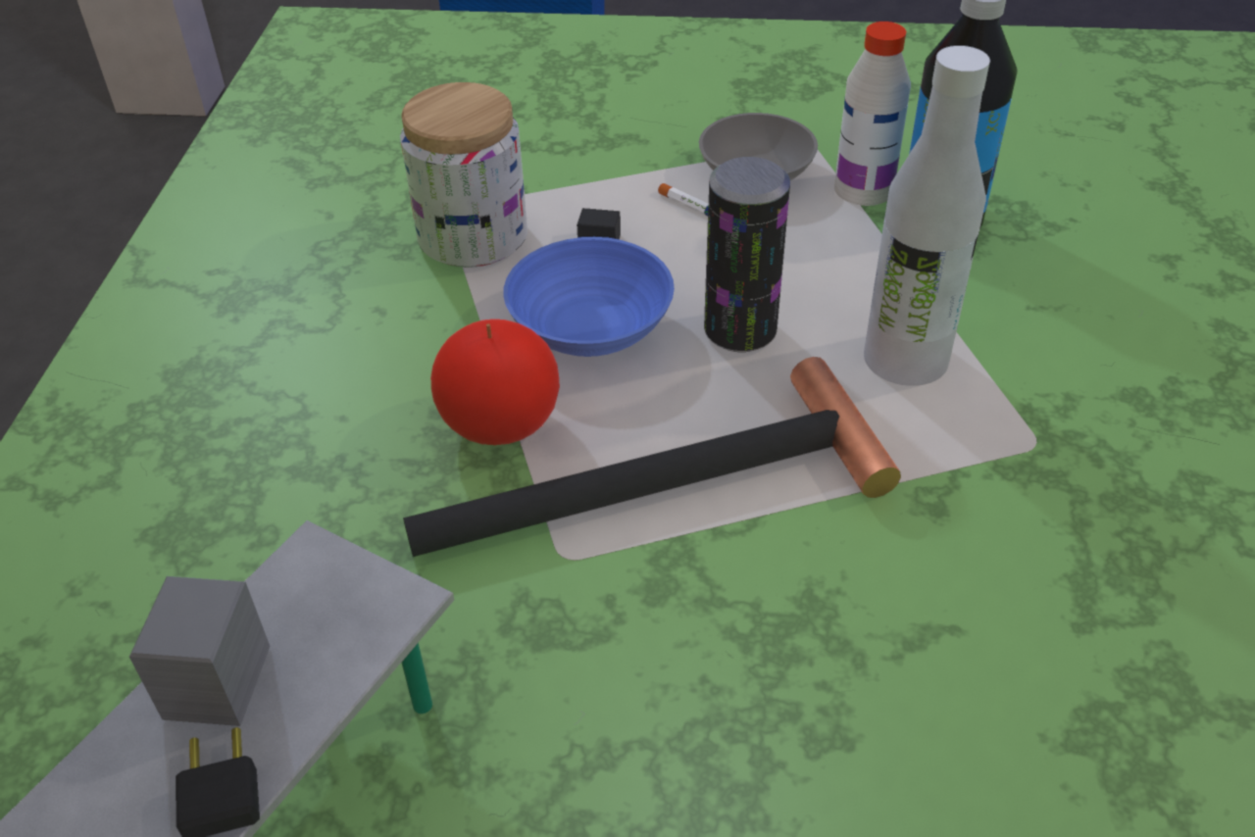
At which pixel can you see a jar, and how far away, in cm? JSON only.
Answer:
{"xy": [464, 173], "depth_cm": 88.6}

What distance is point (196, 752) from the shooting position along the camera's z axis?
1.829 feet

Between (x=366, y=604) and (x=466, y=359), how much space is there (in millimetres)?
194

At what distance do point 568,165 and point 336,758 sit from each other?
22.78 inches

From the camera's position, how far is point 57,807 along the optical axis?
54.9cm

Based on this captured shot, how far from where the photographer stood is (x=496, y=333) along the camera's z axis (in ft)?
2.542

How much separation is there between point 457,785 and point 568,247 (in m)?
0.425

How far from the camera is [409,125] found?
0.882 metres

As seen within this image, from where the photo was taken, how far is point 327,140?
3.574ft

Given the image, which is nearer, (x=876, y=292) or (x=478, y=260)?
(x=876, y=292)

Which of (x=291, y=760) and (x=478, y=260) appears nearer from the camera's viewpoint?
(x=291, y=760)

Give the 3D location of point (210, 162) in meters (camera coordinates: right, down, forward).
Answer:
(-0.365, -0.224, 1.067)

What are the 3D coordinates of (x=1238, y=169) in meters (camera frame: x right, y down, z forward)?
(0.517, -0.211, 1.032)

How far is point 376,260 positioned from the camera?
96.2 centimetres

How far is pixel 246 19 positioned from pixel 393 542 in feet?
9.039

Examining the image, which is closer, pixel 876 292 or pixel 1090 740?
pixel 1090 740

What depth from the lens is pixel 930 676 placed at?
26.71 inches

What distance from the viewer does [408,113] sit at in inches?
35.18
